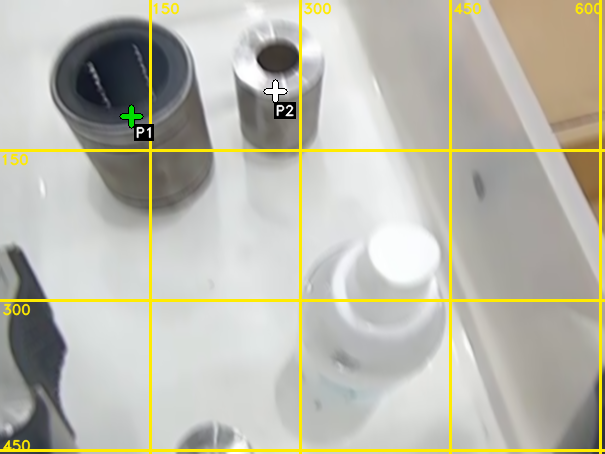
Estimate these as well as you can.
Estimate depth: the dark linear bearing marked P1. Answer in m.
Roughly 0.204 m.
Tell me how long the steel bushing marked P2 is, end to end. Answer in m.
It measures roughly 0.061 m.
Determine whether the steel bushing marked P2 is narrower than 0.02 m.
No
